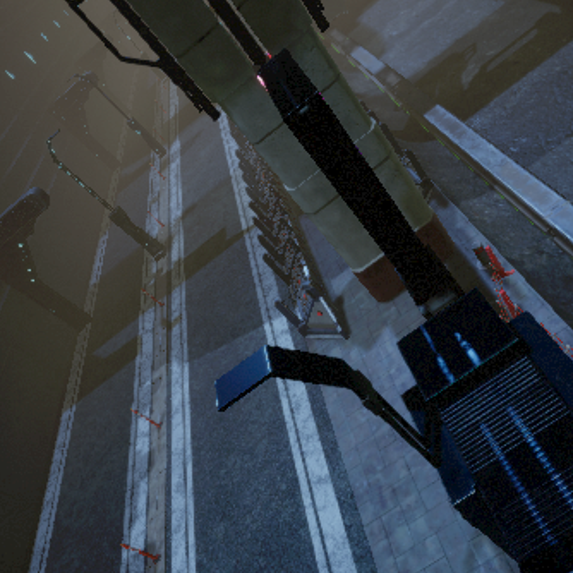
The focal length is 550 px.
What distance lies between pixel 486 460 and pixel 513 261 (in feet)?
25.4

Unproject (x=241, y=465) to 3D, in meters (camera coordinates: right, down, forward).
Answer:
(-0.99, 4.12, 12.46)

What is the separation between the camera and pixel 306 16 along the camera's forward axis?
9.66 meters

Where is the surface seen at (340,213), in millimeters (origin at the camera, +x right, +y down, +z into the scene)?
(1173, -1460, 11455)

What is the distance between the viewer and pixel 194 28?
945 cm

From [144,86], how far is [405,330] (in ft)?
157

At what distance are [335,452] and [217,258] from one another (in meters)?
11.1

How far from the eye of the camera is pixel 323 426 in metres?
11.6

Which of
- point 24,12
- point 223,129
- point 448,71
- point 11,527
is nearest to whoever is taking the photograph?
point 11,527

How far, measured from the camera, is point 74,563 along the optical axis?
46.2ft

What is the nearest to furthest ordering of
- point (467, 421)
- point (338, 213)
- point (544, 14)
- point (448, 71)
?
1. point (467, 421)
2. point (338, 213)
3. point (544, 14)
4. point (448, 71)

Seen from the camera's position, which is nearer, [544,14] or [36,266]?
[544,14]

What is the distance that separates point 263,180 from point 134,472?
445 inches

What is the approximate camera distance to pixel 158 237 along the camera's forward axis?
2569 centimetres

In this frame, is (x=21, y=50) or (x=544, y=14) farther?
(x=21, y=50)

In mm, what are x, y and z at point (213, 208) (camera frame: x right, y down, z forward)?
(-2830, -3110, 23911)

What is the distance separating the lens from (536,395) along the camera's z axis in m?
4.95

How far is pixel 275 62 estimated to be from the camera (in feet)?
26.5

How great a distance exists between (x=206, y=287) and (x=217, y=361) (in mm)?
4135

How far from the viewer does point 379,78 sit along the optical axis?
22.9 meters

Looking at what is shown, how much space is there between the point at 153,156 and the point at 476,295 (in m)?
32.2

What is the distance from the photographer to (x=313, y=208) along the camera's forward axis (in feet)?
37.1
